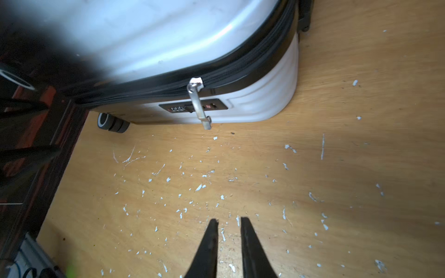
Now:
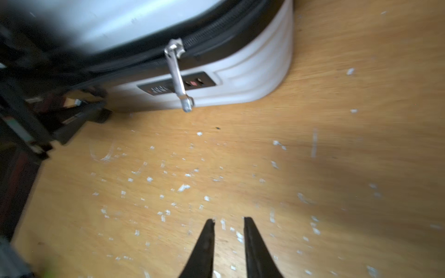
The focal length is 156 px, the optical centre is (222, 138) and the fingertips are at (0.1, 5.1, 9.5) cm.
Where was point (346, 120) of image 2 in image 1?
[352, 126]
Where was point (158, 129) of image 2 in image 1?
[176, 134]
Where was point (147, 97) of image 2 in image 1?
[166, 114]
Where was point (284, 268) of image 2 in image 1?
[296, 262]
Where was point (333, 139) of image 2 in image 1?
[340, 143]
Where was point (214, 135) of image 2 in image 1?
[229, 140]
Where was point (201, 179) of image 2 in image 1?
[217, 180]
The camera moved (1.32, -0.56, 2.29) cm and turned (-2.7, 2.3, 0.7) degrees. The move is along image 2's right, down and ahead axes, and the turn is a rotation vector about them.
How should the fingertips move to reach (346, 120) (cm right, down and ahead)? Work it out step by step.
In image 1: (352, 126)
Lens distortion: small
With the camera's turn undone = (352, 126) rotated by (2.7, -2.3, -0.7) degrees = (342, 118)
Disparity in x = 342 − 346 = -4 px, too small to triangulate
Depth ≈ 17.0 cm
Right of the camera ≈ 13.5 cm
Down from the camera ≈ -1.8 cm
From the fingertips = (right, down, depth) − fingertips = (13.5, -1.8, 17.0) − (0.1, 5.1, 9.5) = (13.4, -6.9, 7.5) cm
Between the fingers? no
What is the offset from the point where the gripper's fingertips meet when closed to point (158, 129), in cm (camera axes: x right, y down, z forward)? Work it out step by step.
In image 1: (176, 134)
Lens distortion: small
With the camera's turn undone = (176, 134) rotated by (2.7, -2.3, -0.7) degrees = (169, 127)
Disparity in x = 169 − 158 = 11 px
Pixels from centre = 169 − 222 = -53 px
Depth = (focal length × move right − pixels from centre × move ahead) / disparity = (156 × 1.32 − (-53) × 2.29) / 11 = (205.92 − (-121.37)) / 11 = 327.29 / 11 = 29.8 cm
Right of the camera ≈ -12.3 cm
Down from the camera ≈ -1.5 cm
From the fingertips = (right, down, depth) − fingertips = (-12.3, -1.5, 29.8) − (0.1, 5.1, 9.5) = (-12.4, -6.6, 20.3) cm
Between the fingers? no
